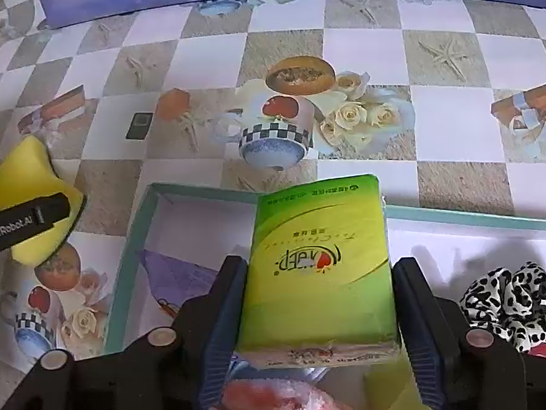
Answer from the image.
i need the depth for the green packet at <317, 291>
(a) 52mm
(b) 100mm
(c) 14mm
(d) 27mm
(b)

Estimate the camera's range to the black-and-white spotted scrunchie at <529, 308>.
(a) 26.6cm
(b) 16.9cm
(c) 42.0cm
(b)

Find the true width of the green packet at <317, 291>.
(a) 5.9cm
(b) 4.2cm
(b)

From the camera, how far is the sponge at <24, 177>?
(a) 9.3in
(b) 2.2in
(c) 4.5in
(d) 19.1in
(a)

